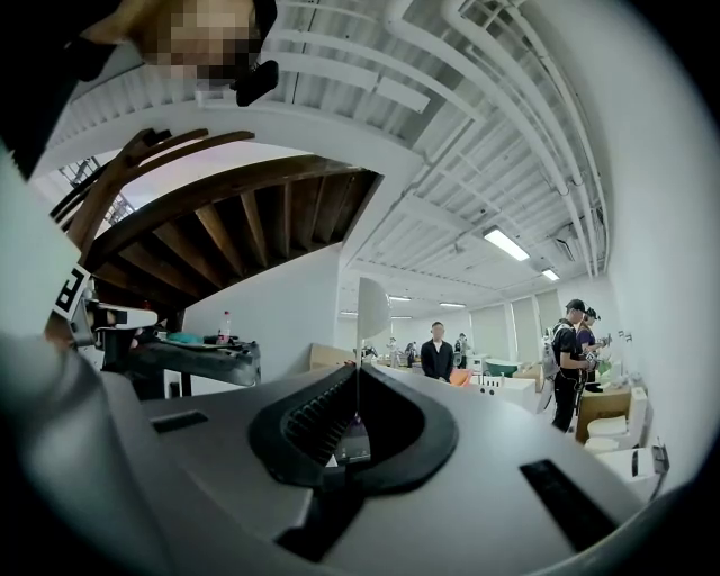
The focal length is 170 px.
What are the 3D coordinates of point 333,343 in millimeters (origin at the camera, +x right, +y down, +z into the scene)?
(-325, 736, 1964)

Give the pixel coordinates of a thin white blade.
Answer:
(368, 308)

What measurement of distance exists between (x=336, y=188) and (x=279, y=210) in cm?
49.8

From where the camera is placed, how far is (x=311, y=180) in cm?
105.9

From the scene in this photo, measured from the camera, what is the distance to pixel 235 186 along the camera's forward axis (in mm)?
710

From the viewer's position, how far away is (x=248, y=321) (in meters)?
1.614

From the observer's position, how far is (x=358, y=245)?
6.999 ft

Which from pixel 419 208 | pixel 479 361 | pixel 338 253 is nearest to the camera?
pixel 419 208

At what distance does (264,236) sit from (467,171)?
1.966 metres

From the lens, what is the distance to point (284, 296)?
1843 mm

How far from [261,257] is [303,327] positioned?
89.3 cm

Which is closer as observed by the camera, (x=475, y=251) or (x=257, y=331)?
(x=257, y=331)

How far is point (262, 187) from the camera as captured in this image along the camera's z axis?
2.614ft

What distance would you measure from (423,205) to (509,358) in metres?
5.274

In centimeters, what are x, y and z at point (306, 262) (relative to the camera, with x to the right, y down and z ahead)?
(-67.1, -24.5, 205.2)

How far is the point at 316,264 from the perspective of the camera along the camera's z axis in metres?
2.107

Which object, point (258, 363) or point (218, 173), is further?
point (258, 363)

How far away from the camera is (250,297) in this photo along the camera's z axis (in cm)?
167.5
